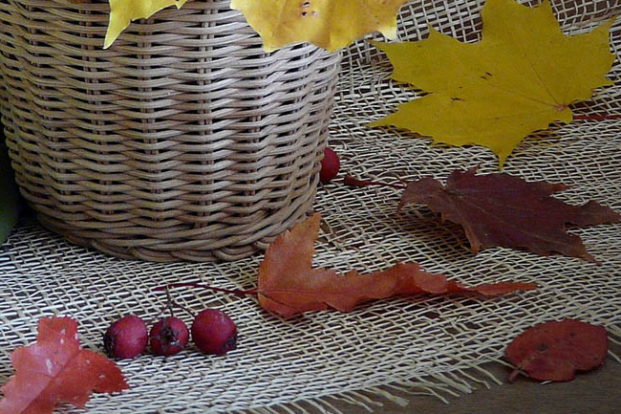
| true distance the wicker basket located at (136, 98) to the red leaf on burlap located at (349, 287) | 9.1 centimetres |
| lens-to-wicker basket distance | 52.5 centimetres |
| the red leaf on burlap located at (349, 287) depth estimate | 51.8 centimetres |
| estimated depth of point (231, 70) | 52.0 centimetres |
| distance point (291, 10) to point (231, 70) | 5.1 centimetres |
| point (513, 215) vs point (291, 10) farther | point (513, 215) |
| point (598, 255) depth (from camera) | 53.4 centimetres |
